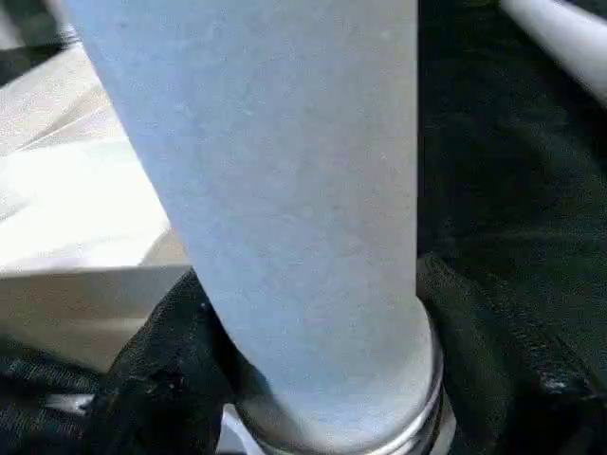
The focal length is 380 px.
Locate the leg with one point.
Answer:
[285,190]

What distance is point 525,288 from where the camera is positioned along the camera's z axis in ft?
0.58
